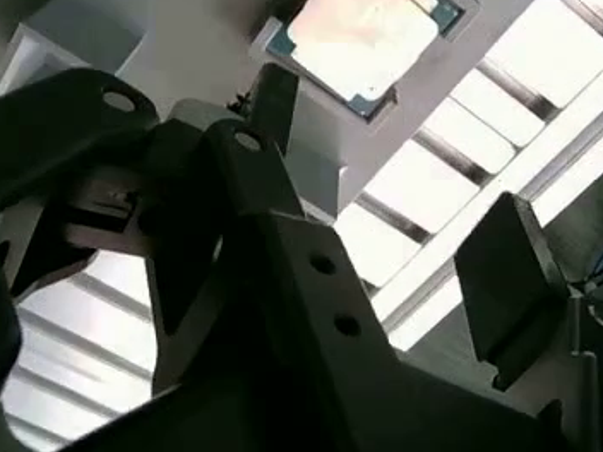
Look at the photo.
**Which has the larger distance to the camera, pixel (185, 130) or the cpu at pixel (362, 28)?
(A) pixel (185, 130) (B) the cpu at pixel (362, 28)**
B

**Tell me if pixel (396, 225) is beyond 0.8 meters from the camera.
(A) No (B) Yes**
A

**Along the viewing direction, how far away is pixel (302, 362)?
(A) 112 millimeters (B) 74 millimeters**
B

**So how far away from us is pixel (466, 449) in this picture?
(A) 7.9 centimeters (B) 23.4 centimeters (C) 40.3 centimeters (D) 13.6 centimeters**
A

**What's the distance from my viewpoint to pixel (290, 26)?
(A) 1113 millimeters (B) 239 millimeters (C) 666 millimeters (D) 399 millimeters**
B

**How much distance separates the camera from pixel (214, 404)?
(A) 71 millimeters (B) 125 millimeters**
A

